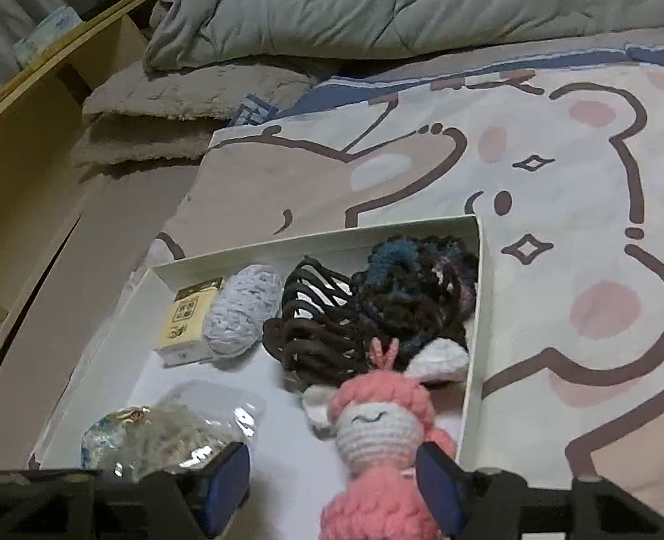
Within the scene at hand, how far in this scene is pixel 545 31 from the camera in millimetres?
535

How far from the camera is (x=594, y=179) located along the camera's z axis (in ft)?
1.020

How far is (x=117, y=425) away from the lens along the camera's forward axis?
0.313m

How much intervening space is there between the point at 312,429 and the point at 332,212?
223mm

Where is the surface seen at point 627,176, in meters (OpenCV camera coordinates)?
(0.227, -0.081, 0.298)

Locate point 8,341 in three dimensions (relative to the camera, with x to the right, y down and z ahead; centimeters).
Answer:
(-54.3, 9.8, 62.1)

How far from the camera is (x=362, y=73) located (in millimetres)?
705

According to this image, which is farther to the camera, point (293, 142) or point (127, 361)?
point (293, 142)

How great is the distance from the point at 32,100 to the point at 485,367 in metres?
1.165

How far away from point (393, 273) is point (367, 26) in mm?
494

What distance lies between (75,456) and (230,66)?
595 mm

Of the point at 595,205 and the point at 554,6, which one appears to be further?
the point at 554,6

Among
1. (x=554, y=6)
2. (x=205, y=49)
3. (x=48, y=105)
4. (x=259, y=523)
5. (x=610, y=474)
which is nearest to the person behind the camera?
(x=610, y=474)

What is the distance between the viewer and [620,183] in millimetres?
298

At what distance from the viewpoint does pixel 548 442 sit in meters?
0.203

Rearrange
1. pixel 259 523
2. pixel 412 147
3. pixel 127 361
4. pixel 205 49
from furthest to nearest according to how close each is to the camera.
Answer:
pixel 205 49 > pixel 412 147 > pixel 127 361 > pixel 259 523

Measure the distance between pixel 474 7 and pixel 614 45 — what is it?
0.202 meters

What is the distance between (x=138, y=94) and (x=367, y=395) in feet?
2.225

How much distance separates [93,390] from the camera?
352mm

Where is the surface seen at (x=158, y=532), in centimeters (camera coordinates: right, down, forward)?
(-2.9, 4.2, 6.3)

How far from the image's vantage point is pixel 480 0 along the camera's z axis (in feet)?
1.799

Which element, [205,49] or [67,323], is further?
[205,49]

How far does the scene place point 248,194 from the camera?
1.707 feet
